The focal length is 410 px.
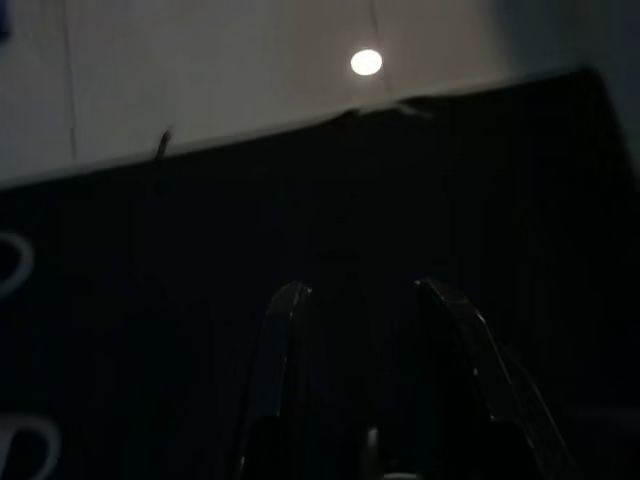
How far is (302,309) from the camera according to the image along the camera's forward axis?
0.091m

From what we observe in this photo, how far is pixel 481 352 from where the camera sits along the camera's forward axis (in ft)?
0.249

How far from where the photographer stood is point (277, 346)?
0.078 metres

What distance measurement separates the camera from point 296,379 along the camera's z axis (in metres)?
0.077

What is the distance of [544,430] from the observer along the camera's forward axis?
2.48 inches

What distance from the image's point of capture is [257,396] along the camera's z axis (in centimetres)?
6.9

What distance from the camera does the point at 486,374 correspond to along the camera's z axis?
0.072 meters
